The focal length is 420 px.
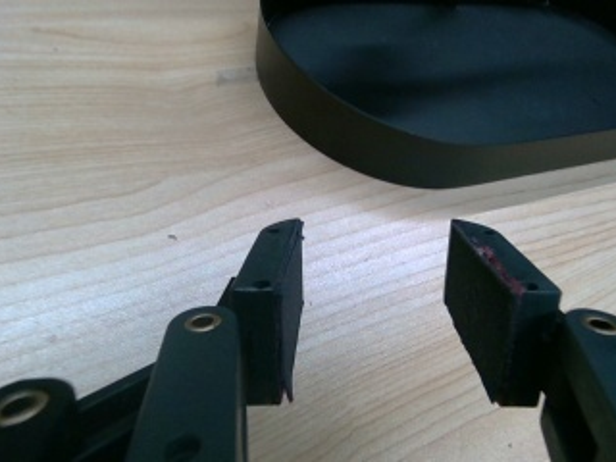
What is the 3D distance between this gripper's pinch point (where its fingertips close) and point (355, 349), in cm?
4.2

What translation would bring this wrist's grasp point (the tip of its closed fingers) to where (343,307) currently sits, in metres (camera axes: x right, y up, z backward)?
(-0.005, -0.020, -0.034)

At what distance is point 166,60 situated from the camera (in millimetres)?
195

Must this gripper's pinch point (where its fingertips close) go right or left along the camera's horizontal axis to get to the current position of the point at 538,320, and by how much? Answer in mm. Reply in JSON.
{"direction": "right", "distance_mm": 22}

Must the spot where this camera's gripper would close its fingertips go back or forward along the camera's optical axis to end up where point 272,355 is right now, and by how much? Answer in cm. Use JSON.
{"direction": "back", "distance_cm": 3.5}

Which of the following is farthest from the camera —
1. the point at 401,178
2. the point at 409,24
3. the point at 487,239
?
the point at 409,24

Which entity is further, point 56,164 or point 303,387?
point 56,164

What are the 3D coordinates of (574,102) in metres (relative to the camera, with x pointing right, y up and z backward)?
(0.163, 0.078, -0.243)

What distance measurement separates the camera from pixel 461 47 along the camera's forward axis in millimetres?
250

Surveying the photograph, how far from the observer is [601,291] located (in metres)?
0.172

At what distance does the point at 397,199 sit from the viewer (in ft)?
0.581

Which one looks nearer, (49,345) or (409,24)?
(49,345)

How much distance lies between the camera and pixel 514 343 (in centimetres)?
7.1

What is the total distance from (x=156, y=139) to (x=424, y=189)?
0.375 ft

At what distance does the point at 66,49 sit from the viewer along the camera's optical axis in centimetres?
18.6

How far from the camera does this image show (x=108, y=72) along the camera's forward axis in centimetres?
18.4

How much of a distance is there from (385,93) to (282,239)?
14.6 cm

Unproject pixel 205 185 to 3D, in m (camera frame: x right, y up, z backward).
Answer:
(-0.039, 0.017, -0.162)

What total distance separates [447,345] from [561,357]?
8.1cm

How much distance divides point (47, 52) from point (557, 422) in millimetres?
220

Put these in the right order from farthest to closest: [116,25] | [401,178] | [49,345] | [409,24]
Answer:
[409,24]
[116,25]
[401,178]
[49,345]

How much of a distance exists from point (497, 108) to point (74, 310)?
22.0 centimetres

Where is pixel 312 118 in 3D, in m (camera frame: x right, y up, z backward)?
(0.002, 0.047, -0.172)

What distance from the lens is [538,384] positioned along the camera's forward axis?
0.073m

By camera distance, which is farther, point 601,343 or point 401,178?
point 401,178

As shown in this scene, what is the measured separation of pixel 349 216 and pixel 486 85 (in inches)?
5.25

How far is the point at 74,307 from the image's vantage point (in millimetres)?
129
